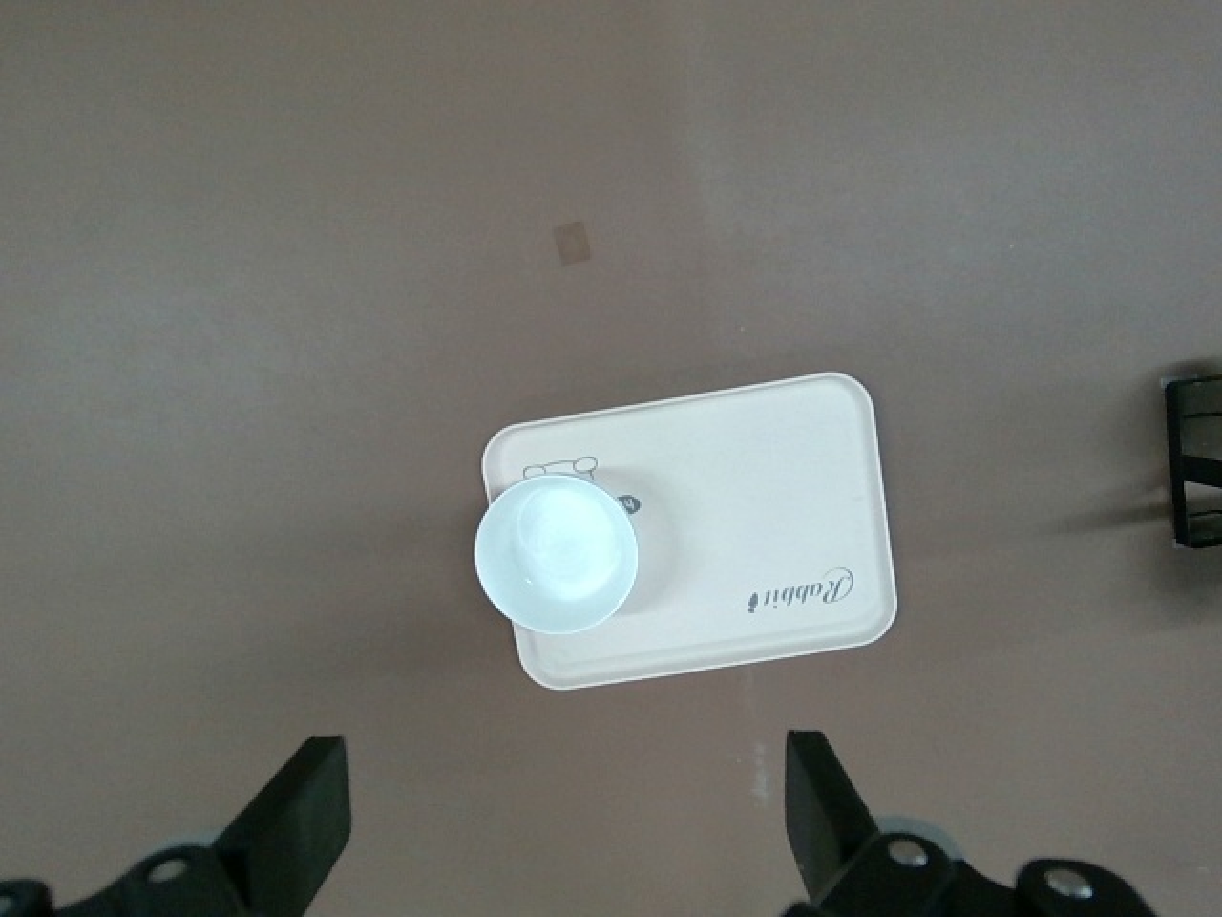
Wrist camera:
Please check if the cup at 554,539's width goes beyond 250 mm.
A) No B) Yes
Answer: A
distance camera the cup at 554,539
A) 577 mm B) 301 mm
Answer: A
